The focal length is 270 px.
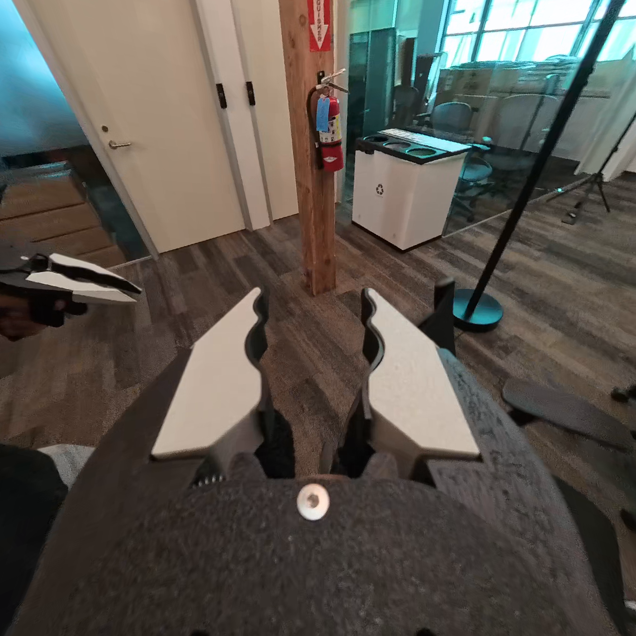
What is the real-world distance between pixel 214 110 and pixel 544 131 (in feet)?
11.10

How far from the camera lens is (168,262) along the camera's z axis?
2505 mm

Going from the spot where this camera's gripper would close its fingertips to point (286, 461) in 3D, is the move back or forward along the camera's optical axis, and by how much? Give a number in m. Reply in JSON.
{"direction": "forward", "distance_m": 0.392}

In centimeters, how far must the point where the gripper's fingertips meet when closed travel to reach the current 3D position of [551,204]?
415.1

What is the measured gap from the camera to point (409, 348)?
0.302 ft

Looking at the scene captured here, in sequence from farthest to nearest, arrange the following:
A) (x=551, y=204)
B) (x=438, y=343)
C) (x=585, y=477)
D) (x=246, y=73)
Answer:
(x=551, y=204) → (x=246, y=73) → (x=585, y=477) → (x=438, y=343)

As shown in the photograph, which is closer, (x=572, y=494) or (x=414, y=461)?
(x=414, y=461)

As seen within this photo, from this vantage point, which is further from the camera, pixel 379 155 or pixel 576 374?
pixel 379 155

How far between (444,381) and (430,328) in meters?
0.44

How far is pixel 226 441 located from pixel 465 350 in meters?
1.83

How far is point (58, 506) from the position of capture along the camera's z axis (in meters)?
0.32

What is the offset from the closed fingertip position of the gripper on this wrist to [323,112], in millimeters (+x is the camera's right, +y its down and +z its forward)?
(24, -918, 1061)

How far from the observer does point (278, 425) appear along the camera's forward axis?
1.767 ft

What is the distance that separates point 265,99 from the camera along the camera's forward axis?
2.31 metres

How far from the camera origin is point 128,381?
1.58 m

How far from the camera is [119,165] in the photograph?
208.1 cm

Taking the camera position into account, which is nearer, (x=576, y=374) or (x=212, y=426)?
(x=212, y=426)

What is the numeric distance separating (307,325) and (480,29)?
233.98 inches

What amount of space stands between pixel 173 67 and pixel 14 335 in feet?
8.31

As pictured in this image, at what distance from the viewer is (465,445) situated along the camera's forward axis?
0.06 m

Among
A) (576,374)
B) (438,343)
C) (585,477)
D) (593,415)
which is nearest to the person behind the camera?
(438,343)

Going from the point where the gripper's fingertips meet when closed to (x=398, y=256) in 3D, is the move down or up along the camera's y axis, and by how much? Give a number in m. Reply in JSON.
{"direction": "up", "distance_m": 0.546}

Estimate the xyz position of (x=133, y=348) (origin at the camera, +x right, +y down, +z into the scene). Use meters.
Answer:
(-1.223, 0.201, 1.767)

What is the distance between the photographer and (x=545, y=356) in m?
1.59

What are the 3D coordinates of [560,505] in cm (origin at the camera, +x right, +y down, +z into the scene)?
(4.8, 3.7, 5.2)

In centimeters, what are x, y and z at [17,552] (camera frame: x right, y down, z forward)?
(-29.0, 22.6, 25.7)

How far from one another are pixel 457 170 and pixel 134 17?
246.7cm
